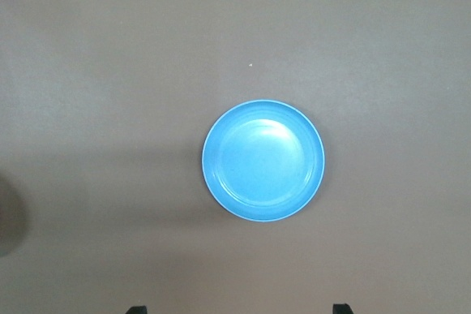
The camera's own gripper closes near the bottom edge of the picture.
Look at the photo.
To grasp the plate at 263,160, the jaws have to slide right.
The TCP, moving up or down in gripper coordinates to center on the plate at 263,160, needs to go 7.7 centimeters up.
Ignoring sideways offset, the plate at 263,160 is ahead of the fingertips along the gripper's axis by 36.5 centimeters.
